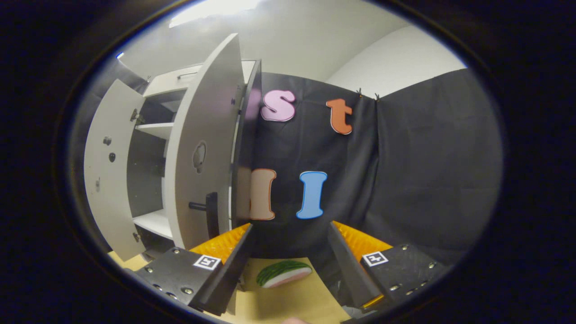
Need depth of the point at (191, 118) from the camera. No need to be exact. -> 14 cm
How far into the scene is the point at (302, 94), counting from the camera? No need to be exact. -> 80 cm
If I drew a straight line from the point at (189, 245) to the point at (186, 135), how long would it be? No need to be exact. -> 16 cm
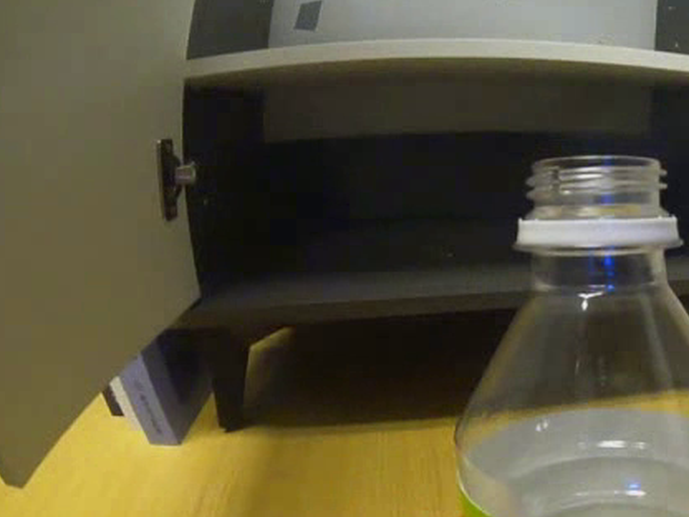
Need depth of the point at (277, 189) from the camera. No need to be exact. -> 64 cm
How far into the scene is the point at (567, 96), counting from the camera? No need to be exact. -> 58 cm
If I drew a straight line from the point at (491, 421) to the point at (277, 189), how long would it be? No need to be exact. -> 57 cm
